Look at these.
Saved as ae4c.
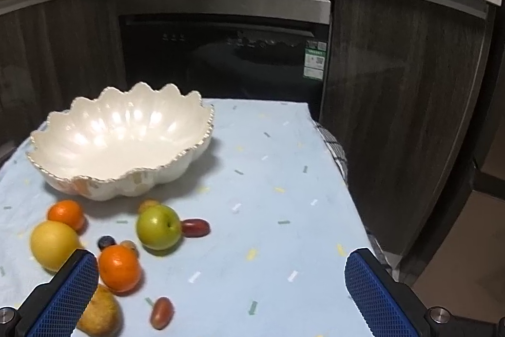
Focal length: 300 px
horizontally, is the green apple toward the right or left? Left.
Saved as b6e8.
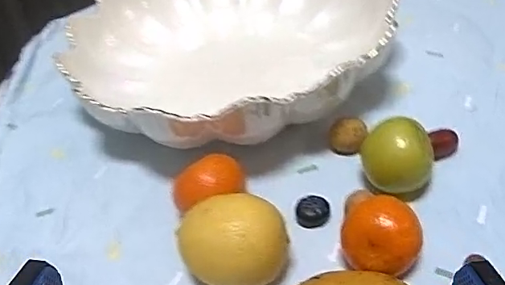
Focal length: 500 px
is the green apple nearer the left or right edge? Right.
